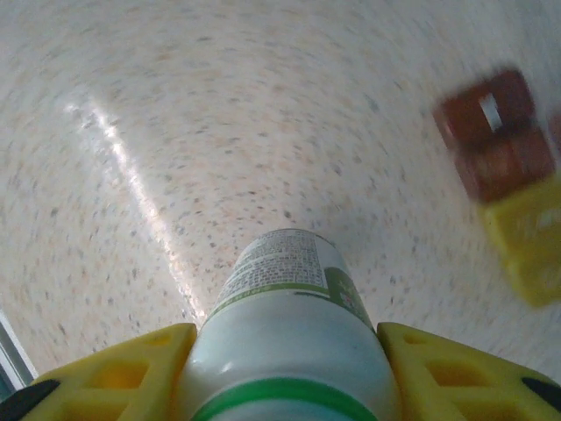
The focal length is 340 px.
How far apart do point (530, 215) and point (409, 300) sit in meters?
0.075

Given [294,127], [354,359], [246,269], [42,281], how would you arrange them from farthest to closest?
1. [42,281]
2. [294,127]
3. [246,269]
4. [354,359]

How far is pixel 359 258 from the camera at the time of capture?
19.4 centimetres

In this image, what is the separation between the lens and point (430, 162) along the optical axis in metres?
0.185

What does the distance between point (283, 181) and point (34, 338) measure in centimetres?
18.4

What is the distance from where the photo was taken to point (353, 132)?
184 mm

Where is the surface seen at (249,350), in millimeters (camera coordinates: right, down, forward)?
(-6, 25, 63)

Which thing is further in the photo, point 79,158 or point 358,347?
point 79,158

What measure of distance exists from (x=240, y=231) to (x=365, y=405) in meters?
0.143

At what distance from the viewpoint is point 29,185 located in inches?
7.78

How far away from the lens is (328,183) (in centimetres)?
18.9

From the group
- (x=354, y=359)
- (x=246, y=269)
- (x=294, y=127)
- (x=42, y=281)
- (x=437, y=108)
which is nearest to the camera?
(x=354, y=359)

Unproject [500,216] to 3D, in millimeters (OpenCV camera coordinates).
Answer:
(105, 1, 163)

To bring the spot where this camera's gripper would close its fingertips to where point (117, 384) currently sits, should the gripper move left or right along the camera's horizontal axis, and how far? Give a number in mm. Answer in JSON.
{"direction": "left", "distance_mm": 36}

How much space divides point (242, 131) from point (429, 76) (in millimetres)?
102

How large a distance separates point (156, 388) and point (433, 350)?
56 millimetres

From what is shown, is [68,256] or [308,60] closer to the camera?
[308,60]

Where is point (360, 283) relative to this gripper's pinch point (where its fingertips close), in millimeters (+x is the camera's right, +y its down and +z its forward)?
(44, 5, 104)

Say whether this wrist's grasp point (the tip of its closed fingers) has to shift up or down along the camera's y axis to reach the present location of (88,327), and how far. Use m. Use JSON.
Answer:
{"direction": "down", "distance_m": 0.035}

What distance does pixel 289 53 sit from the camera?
180 millimetres

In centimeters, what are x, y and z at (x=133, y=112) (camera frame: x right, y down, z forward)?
(-8.2, -5.6, 18.9)

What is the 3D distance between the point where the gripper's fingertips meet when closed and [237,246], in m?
0.109

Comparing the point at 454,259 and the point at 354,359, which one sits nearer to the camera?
the point at 354,359

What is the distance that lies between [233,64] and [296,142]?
2.10 inches

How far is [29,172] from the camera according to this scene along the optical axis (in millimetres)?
197

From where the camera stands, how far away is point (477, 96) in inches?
6.13

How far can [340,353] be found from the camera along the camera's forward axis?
2.51 inches
